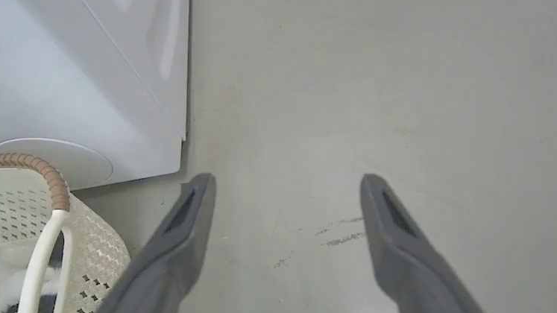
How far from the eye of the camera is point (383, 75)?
467 mm

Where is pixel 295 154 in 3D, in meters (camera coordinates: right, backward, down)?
(0.020, -0.434, -0.003)

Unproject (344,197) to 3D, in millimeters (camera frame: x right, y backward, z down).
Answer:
(72, -398, 45)

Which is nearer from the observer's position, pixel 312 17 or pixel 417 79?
pixel 417 79

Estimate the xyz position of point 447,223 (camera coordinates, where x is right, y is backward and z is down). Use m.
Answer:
(0.171, -0.367, 0.067)

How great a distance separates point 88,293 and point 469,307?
0.288 metres

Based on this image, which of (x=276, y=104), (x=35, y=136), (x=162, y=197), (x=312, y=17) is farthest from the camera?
(x=312, y=17)

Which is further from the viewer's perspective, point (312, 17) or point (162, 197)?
point (312, 17)

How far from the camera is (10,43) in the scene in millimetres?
233

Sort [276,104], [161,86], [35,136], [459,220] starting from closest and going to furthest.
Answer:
1. [35,136]
2. [459,220]
3. [161,86]
4. [276,104]

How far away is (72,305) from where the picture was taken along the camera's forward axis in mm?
255

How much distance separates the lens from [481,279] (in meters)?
0.336

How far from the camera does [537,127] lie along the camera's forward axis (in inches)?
15.75

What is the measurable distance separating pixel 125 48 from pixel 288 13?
29.8 centimetres

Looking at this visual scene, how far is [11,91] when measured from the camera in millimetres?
269

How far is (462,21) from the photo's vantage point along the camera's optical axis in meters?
0.487

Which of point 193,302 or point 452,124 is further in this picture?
point 452,124

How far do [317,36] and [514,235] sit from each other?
347 mm

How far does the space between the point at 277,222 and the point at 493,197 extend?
0.740 feet

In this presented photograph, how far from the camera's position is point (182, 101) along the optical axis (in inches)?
17.88

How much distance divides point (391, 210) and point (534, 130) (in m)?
0.397

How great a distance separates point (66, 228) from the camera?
0.856 feet

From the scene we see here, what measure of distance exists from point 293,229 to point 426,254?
0.313 metres
